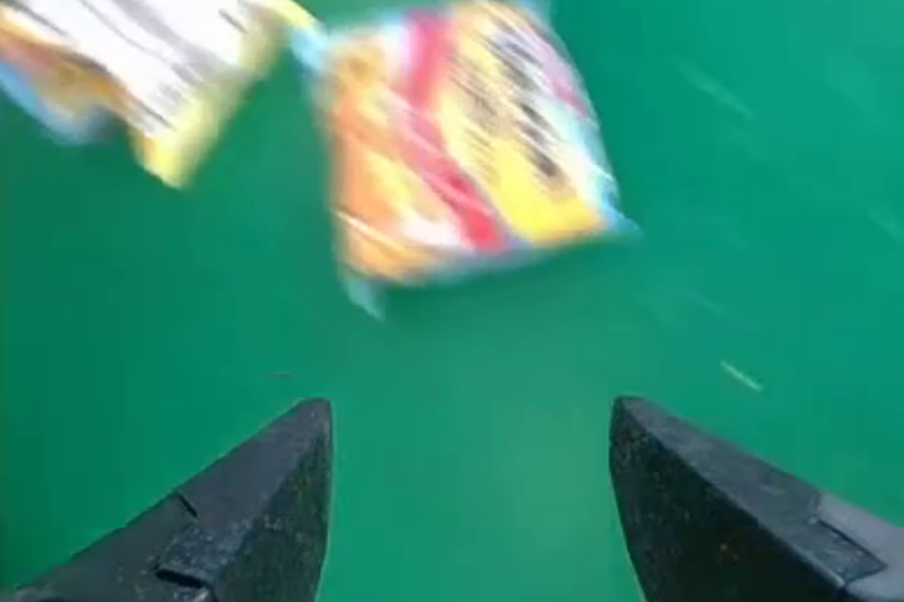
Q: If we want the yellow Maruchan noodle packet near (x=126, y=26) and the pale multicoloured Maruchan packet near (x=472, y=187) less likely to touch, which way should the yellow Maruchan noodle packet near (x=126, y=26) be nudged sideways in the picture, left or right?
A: left
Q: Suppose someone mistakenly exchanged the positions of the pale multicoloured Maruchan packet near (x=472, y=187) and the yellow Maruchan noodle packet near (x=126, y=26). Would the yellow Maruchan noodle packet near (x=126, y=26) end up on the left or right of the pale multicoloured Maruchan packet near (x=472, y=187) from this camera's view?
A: right
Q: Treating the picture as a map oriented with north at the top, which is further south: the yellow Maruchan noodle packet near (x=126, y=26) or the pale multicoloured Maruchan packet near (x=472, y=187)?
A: the pale multicoloured Maruchan packet
